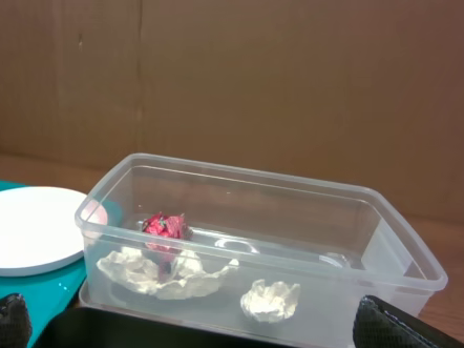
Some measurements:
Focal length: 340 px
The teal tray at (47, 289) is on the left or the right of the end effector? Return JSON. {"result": "left"}
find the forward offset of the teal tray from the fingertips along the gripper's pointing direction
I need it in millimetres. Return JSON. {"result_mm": 203}
